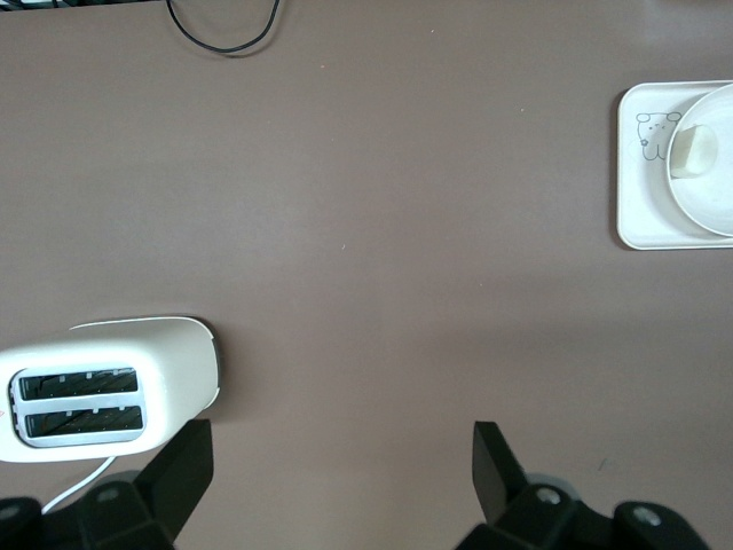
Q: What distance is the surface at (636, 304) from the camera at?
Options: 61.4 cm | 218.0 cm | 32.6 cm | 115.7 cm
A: 61.4 cm
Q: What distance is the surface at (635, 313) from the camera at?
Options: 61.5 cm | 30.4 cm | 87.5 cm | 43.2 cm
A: 61.5 cm
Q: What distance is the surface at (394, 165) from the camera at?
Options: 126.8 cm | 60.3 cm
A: 60.3 cm
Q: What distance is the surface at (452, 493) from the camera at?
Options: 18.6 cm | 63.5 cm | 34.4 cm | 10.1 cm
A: 63.5 cm
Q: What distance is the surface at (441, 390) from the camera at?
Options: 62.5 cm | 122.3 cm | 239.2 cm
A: 62.5 cm
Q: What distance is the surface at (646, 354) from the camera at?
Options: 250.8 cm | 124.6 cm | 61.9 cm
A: 61.9 cm
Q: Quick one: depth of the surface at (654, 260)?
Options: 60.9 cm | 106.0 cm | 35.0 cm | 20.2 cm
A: 60.9 cm
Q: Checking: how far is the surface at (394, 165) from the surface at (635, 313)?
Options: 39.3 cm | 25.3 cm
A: 39.3 cm
